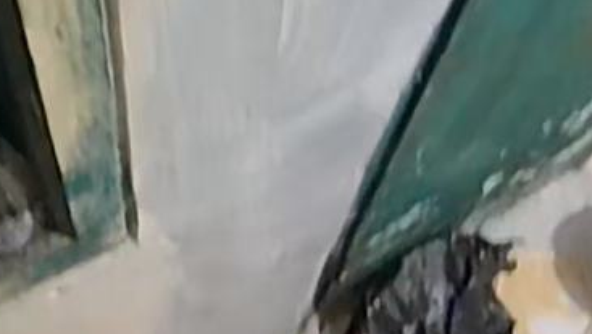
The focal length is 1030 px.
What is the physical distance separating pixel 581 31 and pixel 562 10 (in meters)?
0.098

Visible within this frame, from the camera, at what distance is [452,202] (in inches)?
57.50

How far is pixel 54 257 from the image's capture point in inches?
30.55

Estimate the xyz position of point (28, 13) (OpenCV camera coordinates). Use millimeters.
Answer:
(-125, -72, 473)

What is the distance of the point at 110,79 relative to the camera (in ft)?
1.868

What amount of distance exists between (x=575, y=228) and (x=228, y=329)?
2.271 feet

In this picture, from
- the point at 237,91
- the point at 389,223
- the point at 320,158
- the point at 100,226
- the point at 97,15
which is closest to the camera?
the point at 97,15

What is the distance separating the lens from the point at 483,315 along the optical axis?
63.06 inches

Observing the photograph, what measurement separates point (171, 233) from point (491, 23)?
0.325 meters

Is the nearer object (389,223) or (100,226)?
(100,226)

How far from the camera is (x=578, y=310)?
1.665 meters

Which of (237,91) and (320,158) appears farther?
(320,158)

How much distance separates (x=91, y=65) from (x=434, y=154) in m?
0.655

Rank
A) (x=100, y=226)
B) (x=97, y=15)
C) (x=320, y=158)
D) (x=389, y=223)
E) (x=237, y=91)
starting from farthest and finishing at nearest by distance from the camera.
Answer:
(x=389, y=223) → (x=320, y=158) → (x=100, y=226) → (x=237, y=91) → (x=97, y=15)

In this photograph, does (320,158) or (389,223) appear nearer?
(320,158)

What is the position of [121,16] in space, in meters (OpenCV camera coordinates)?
(-0.088, -0.076, 0.516)

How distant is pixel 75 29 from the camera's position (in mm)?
508

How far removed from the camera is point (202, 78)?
0.623 meters

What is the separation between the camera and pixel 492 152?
4.386 ft

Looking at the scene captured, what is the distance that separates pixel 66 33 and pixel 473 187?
3.286 ft

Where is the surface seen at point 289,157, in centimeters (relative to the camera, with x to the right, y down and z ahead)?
(-0.6, -0.8, 87.0)

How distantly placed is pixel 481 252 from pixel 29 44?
1.184 metres

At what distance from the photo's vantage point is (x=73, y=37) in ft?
1.683
